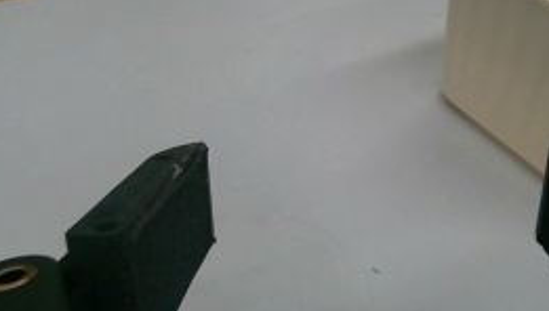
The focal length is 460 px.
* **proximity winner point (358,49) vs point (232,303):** point (232,303)
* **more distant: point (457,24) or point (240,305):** point (457,24)
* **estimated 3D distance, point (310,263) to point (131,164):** 113 mm
